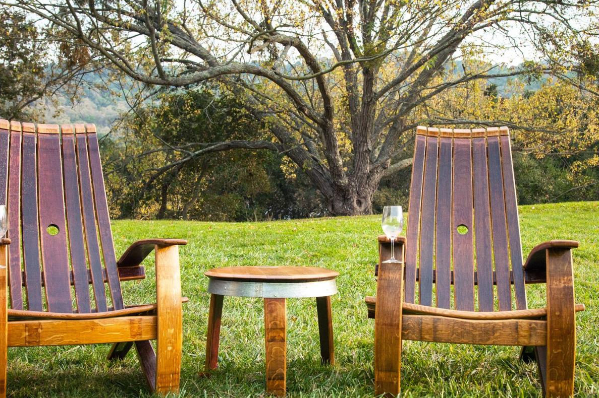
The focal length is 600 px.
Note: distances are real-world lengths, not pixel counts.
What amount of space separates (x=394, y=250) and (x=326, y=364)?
0.87 metres

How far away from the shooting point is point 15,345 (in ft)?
7.88

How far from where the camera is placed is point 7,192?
9.86ft

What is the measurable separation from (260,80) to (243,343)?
1247 cm

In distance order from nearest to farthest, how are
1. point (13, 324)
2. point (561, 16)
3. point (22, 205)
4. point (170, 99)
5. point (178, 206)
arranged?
point (13, 324) → point (22, 205) → point (561, 16) → point (170, 99) → point (178, 206)

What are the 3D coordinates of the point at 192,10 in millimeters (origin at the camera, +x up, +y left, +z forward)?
(3677, 2092, 11539)

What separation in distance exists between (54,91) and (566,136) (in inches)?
477

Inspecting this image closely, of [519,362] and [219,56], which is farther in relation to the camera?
[219,56]

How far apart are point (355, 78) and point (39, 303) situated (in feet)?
41.8

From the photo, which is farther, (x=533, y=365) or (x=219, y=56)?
(x=219, y=56)

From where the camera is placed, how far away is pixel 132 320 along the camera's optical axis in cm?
254

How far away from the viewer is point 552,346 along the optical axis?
99.1 inches

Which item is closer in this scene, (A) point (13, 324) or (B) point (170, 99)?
(A) point (13, 324)

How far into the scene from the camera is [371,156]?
15571 mm

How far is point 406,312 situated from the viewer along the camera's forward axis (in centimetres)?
259

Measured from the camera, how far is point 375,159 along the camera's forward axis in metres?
15.8

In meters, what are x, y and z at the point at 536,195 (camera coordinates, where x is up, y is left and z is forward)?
(0.13, -9.18, 23.57)

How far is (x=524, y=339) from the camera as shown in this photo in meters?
2.53

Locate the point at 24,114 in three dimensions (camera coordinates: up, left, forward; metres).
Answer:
(2.71, 8.77, 18.75)

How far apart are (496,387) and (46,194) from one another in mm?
2450

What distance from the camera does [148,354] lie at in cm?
285

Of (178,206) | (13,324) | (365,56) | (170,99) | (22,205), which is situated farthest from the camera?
(178,206)

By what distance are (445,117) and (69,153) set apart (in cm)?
1447
